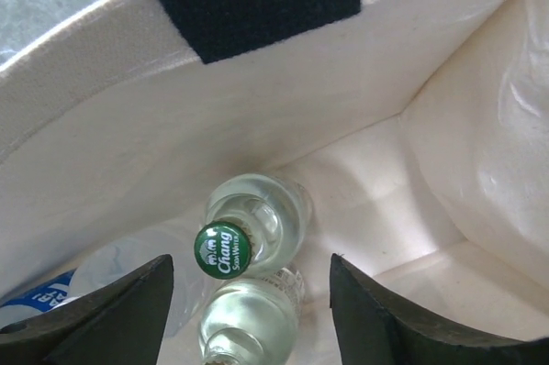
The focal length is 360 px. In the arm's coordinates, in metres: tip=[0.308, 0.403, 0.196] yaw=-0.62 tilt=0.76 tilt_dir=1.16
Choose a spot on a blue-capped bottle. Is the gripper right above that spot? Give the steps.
Blue-capped bottle: at (48, 295)
Going straight down, the gripper lands at: (258, 252)
Offset right in the picture ≈ -0.126 m
Offset up in the picture ≈ -0.033 m
Picture right, in the arm's axes = (cos(yaw), sin(yaw)) = (cos(-0.62), sin(-0.62)) = (0.814, -0.581)
Picture up, in the arm's axes = (-sin(yaw), cos(yaw)) = (0.581, 0.814)
Move = offset right × picture right + offset up × picture up = -0.126 × (0.814, -0.581) + (-0.033) × (0.581, 0.814) = (-0.122, 0.046) m
New position = tip + move = (0.308, 0.403) + (-0.122, 0.046) = (0.186, 0.449) m
Distance to move = √((-0.122)² + 0.046²) = 0.130 m
Lined up (within 0.02 m)? 0.130 ≥ 0.02, so no
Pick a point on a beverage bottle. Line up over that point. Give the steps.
Beverage bottle: at (248, 329)
Going straight down, the gripper lands at: (258, 252)
Offset right in the picture ≈ -0.013 m
Offset up in the picture ≈ -0.055 m
Picture right, in the arm's axes = (cos(yaw), sin(yaw)) = (cos(-0.62), sin(-0.62)) = (0.814, -0.581)
Picture up, in the arm's axes = (-sin(yaw), cos(yaw)) = (0.581, 0.814)
Move = offset right × picture right + offset up × picture up = -0.013 × (0.814, -0.581) + (-0.055) × (0.581, 0.814) = (-0.043, -0.037) m
New position = tip + move = (0.308, 0.403) + (-0.043, -0.037) = (0.265, 0.366) m
Distance to move = √((-0.043)² + (-0.037)²) = 0.057 m
Lined up already (within 0.02 m)? 0.057 ≥ 0.02, so no
